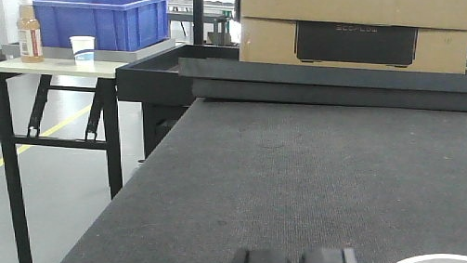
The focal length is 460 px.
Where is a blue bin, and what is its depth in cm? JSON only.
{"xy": [124, 20], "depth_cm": 141.5}
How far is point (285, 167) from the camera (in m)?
0.609
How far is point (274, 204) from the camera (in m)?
0.506
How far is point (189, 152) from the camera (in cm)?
65.1
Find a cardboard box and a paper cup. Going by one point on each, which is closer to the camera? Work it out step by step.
Cardboard box: at (314, 8), depth ≈ 88.8 cm
Paper cup: at (84, 44), depth ≈ 134.2 cm
Depths: 88.8 < 134.2
Answer: cardboard box
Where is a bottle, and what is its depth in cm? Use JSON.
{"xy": [30, 34], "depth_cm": 132.5}
